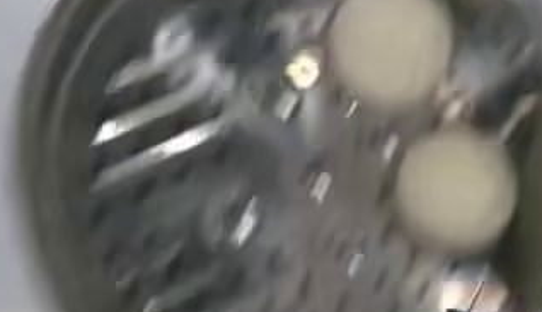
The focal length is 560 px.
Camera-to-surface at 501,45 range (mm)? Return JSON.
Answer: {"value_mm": 328}
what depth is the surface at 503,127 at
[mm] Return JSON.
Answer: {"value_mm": 342}
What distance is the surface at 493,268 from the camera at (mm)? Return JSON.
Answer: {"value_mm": 336}
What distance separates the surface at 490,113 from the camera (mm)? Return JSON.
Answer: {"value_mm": 343}
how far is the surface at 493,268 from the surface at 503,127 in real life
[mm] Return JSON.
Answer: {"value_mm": 88}
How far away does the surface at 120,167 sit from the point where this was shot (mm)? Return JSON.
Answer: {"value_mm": 316}
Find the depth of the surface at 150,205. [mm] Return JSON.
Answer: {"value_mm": 318}
